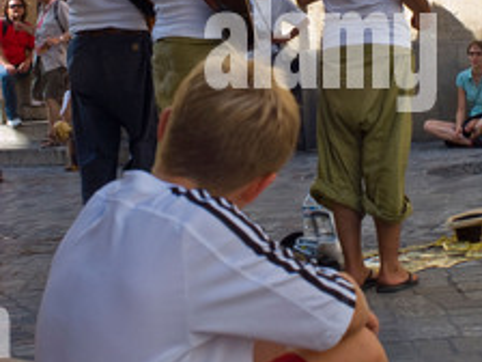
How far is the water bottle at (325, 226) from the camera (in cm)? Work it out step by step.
Endpoints: (310, 193), (326, 260)
Real size ≈ 29.3 cm
Apparent size = √((326 - 310)² + (260 - 193)²) = 69 px
Focal length ≈ 1170 px
Distance from the camera = focal length × real size / apparent size = 1170 × 29.3 / 69 = 496.8 cm
